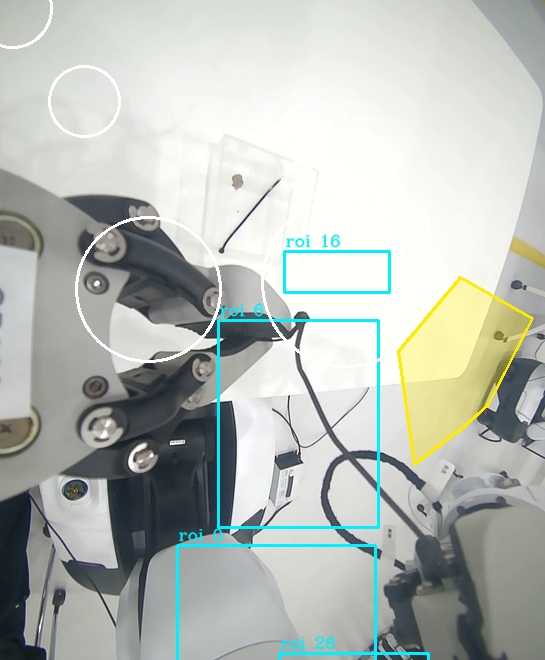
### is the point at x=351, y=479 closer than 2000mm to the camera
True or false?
True.

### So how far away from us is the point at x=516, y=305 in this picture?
1905mm or so.

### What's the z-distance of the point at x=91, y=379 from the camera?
Its depth is about 60mm.

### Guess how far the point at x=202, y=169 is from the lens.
229mm, roughly.

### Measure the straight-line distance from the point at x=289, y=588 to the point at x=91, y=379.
Approximately 2449mm.

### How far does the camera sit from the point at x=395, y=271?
About 372mm from the camera.

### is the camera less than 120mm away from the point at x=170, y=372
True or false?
True.

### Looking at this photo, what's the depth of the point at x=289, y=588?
I'd estimate 1646mm.

